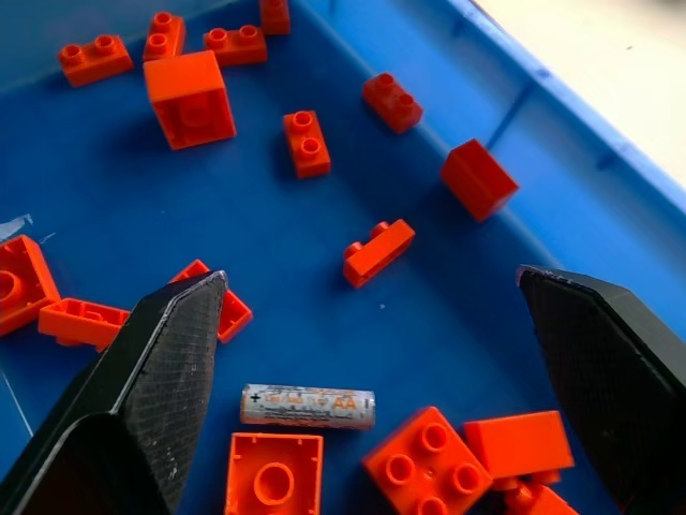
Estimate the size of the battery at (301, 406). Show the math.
True span ≈ 4.6 cm
Edge pixels: (242, 403), (374, 410)
Apparent span = sqrt((374 - 242)^2 + (410 - 403)^2) = 132 px
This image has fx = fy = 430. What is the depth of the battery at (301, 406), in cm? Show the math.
Distance from the camera = focal length * true span / apparent span = 430 * 4.6 / 132 = 15.0 cm
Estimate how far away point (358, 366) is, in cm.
16.3
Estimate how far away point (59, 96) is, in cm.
20.6
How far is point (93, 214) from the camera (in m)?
0.18
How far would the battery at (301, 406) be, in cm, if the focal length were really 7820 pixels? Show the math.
Distance from the camera = focal length * true span / apparent span = 7820 * 4.6 / 132 = 272.5 cm
